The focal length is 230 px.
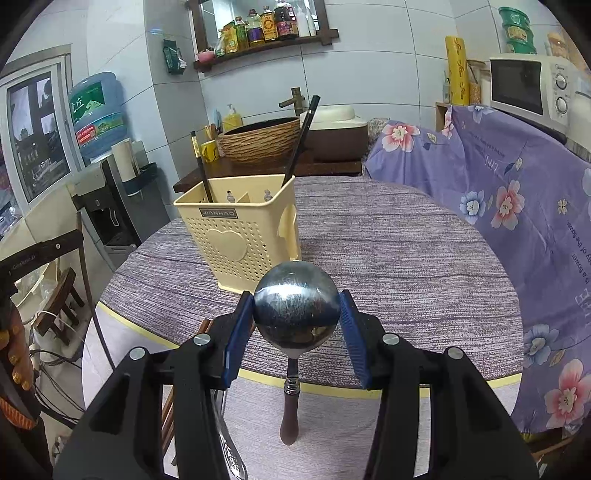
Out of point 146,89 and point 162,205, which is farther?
point 162,205

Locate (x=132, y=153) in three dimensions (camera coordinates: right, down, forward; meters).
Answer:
(-0.666, -0.344, 0.697)

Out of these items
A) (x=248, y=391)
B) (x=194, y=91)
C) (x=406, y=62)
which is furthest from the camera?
(x=194, y=91)

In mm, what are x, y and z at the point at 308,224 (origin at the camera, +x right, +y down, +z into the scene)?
(24, -27, 449)

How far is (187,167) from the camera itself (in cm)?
100.1

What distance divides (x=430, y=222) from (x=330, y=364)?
325 mm

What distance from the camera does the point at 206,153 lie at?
1.076 metres

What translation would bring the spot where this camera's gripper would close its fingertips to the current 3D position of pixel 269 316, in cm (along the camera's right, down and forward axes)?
(-1.5, 0.3, -2.0)

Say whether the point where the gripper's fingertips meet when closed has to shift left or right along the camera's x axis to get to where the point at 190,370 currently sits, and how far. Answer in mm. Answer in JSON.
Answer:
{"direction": "left", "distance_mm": 36}

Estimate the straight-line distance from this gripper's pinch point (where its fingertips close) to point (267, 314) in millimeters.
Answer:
25

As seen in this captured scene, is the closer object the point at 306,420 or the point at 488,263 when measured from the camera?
the point at 306,420

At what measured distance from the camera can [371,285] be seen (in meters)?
0.298

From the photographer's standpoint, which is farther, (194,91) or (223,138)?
(194,91)

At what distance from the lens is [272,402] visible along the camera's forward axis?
19.1 cm

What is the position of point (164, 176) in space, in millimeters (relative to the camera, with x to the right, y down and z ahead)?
(-642, -300, 946)

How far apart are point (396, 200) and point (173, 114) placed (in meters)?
1.023

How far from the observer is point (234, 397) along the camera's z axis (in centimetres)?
19.8

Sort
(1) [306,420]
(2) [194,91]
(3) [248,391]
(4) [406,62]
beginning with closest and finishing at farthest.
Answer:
1. (1) [306,420]
2. (3) [248,391]
3. (4) [406,62]
4. (2) [194,91]

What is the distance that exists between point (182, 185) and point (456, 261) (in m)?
0.997

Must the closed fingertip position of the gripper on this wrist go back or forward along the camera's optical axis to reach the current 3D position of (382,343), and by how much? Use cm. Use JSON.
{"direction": "back", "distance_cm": 5.5}

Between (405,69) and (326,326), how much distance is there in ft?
4.202

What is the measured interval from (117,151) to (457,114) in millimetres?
1441

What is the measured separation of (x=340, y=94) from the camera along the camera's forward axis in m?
0.984

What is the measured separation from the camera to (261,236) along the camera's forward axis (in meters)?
0.230

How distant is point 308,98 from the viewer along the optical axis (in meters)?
1.022

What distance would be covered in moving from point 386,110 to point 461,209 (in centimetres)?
66.0

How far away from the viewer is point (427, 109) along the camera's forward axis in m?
0.928
